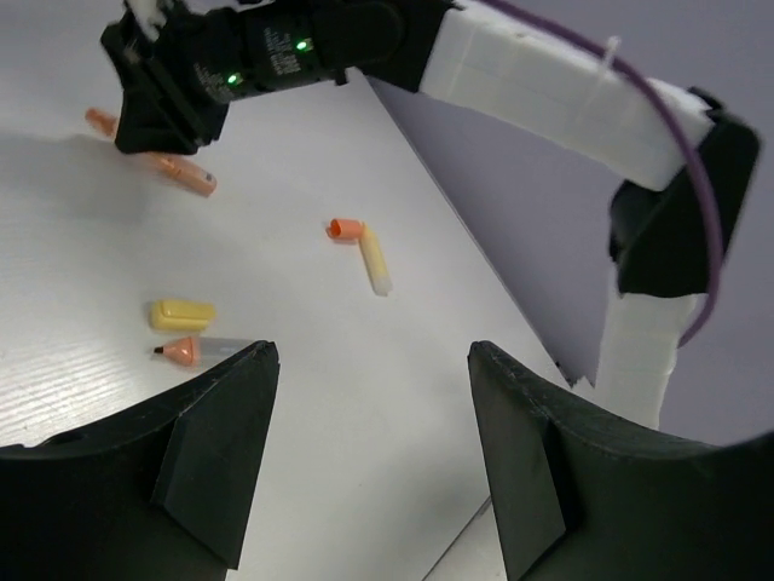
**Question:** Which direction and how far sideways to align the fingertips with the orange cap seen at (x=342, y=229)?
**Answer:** 5 cm to the left

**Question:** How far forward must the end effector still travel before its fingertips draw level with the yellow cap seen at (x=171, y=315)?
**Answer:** 13 cm

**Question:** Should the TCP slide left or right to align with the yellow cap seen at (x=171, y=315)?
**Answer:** left

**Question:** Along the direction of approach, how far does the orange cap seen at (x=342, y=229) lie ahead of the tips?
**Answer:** 33 cm

